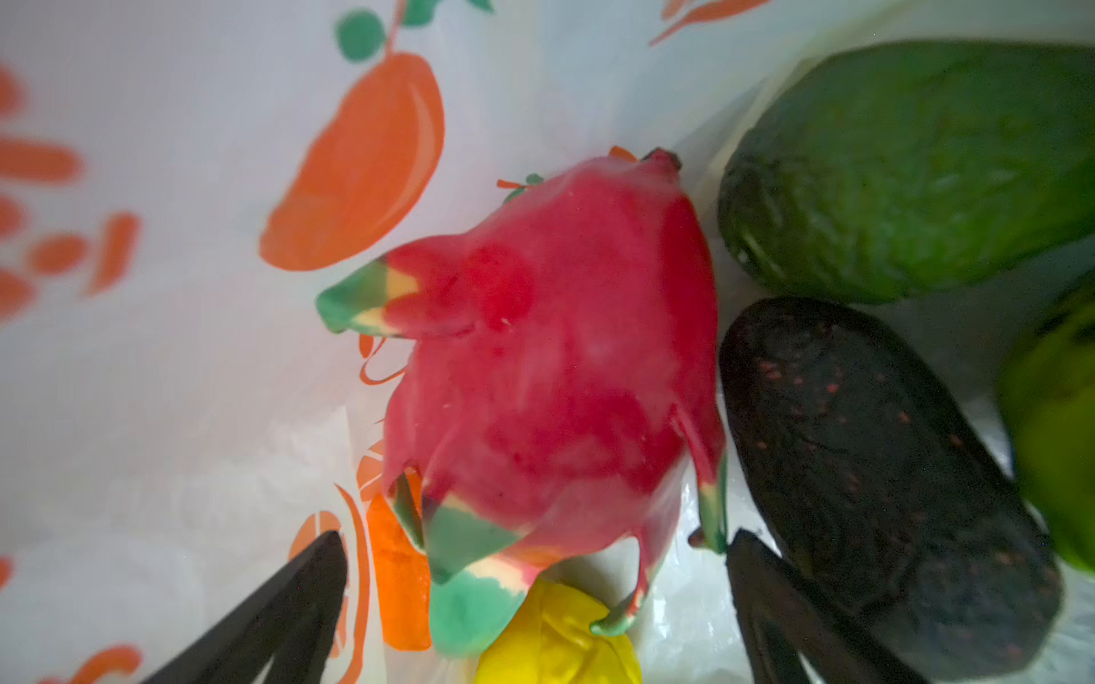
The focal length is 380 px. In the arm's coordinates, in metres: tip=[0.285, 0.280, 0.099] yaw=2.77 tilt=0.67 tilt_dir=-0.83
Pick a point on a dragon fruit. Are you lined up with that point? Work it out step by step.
Dragon fruit: at (551, 379)
Going straight down, the gripper lands at: (531, 550)
Gap right in the image ≈ 0.005 m
Gap up in the image ≈ 0.042 m
Image right, in the arm's axes = (cos(yaw), sin(yaw)) = (cos(2.77), sin(2.77)) = (-0.932, 0.363)
Image up, in the arm's axes = (-sin(yaw), cos(yaw)) = (-0.363, -0.932)
Move = gap right * image right + gap up * image up = 0.005 * (-0.932, 0.363) + 0.042 * (-0.363, -0.932) = (-0.020, -0.037) m
New position = tip + move = (0.285, 0.280) + (-0.020, -0.037) = (0.265, 0.243) m
Length of the move = sqrt((-0.020)^2 + (-0.037)^2) = 0.042 m
Lined up (within 0.02 m)? 0.042 >= 0.02, so no
